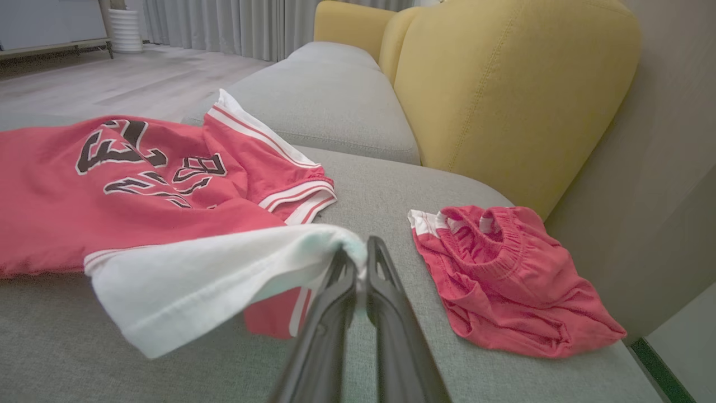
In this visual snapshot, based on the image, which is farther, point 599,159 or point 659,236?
point 599,159

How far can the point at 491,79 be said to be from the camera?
49.7 cm

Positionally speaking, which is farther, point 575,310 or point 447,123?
point 447,123

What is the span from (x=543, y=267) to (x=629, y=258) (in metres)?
0.501

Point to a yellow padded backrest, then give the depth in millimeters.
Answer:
(503,101), 507 millimeters

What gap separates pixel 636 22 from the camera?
442mm

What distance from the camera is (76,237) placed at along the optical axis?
18.0 centimetres

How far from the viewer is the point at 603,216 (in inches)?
21.69

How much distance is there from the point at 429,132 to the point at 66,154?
65.1 centimetres

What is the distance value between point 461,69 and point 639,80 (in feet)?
1.086

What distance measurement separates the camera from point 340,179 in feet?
1.171

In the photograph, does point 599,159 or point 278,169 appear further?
point 599,159

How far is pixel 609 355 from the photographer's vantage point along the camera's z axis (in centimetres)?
21.1

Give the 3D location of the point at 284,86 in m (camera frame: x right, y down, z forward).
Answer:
(-0.206, -0.384, 0.766)

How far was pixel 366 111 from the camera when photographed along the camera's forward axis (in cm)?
71.5

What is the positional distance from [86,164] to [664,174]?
2.560 ft

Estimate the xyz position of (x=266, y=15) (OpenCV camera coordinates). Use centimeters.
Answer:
(-102.2, -232.5, 301.4)

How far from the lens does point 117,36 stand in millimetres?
2415
